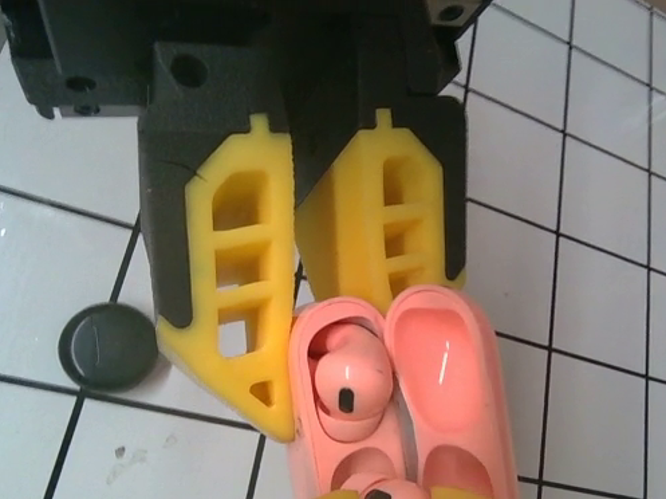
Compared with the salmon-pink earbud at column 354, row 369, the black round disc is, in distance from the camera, farther.
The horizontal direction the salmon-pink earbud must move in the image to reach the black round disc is left.
